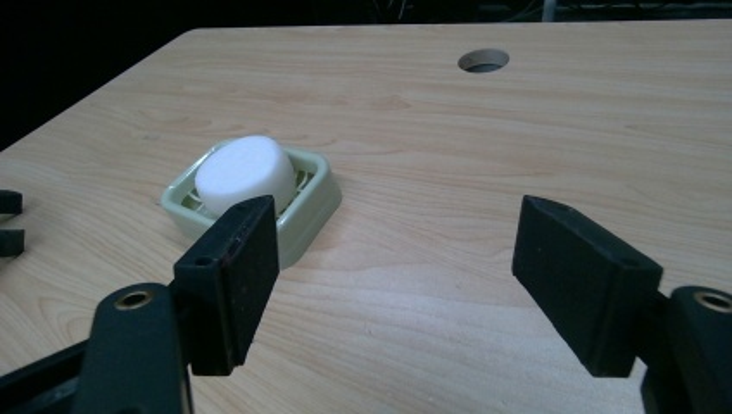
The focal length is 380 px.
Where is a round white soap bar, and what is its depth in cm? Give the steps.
Pixel: (246, 171)
Endpoints: (195, 178), (291, 172)
Span in the image = √((291 - 195)² + (178 - 172)²) = 96 px
Actual span ≈ 6.6 cm
Distance from the camera = focal length · actual span / span in the image = 380 · 6.6 / 96 = 26.1 cm
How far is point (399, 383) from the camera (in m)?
0.19
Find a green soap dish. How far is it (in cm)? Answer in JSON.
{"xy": [306, 214], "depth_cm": 25.1}
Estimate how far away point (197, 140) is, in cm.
39.5
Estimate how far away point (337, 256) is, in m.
0.25
